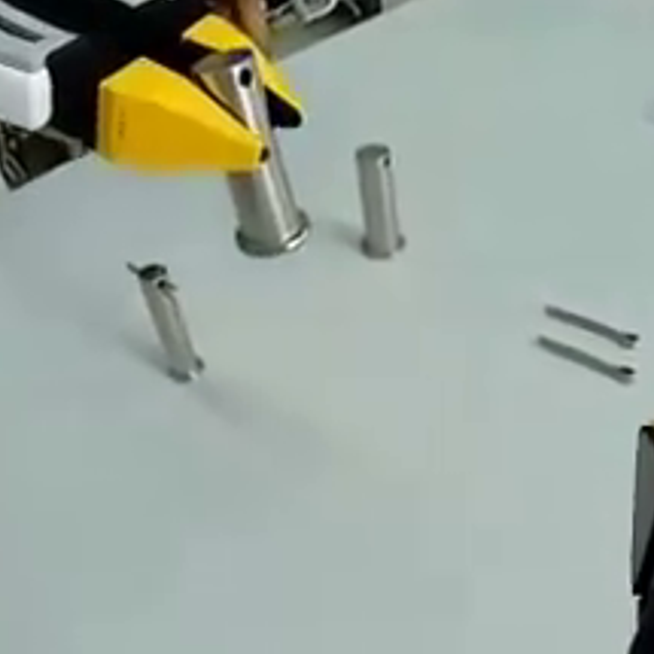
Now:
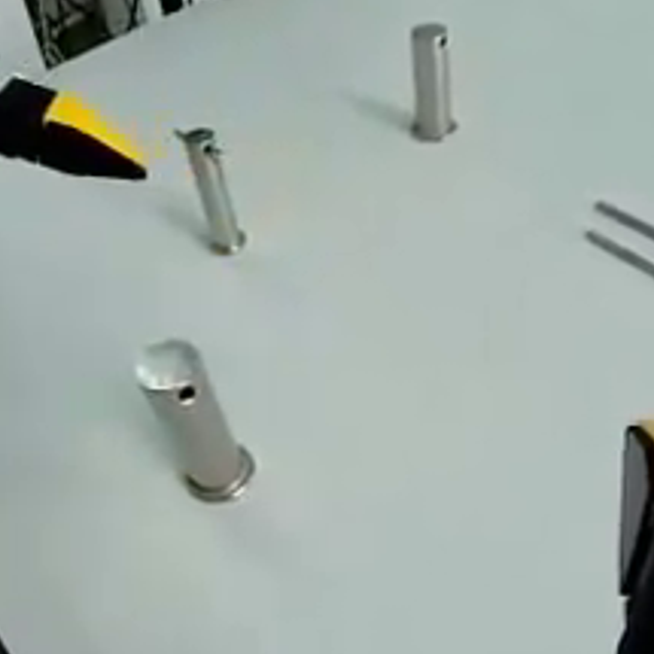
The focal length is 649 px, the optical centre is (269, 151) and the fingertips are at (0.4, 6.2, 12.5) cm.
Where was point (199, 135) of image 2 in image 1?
[152, 271]
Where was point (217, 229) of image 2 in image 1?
[175, 357]
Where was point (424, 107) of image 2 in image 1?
[372, 226]
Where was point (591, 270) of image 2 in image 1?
[544, 375]
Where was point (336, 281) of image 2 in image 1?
[294, 405]
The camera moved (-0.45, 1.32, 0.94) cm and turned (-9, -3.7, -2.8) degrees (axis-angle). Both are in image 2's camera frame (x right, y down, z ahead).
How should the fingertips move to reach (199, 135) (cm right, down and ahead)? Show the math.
In image 1: (152, 271)
Lens distortion: too large to triangulate
Depth: about 28.1 cm
Right of the camera = (x - centre x) * depth / focal length = (199 - 269) * 28.1 / 649 = -3.0 cm
Down from the camera = (y - centre y) * depth / focal length = (135 - 151) * 28.1 / 649 = -0.7 cm
Offset = (right, down, depth) - fingertips = (-3.0, -0.7, 28.1) - (0.4, 6.2, 12.5) = (-3.4, -6.9, 15.6) cm
Between the fingers? no
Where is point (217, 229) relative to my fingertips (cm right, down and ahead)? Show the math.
In image 1: (175, 357)
Lens distortion: too large to triangulate
Depth: about 30.5 cm
Right of the camera = (x - centre x) * depth / focal length = (217 - 269) * 30.5 / 649 = -2.4 cm
Down from the camera = (y - centre y) * depth / focal length = (229 - 151) * 30.5 / 649 = 3.7 cm
Offset = (right, down, depth) - fingertips = (-2.4, 3.7, 30.5) - (0.4, 6.2, 12.5) = (-2.8, -2.5, 18.0) cm
Between the fingers? no
